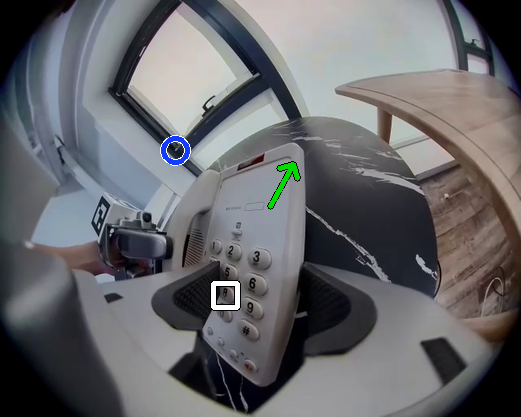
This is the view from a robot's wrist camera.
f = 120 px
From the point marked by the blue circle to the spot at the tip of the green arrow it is 1.14 m.
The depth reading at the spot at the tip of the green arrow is 0.10 m.
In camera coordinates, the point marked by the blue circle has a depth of 0.85 m.
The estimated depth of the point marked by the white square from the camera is 0.10 m.
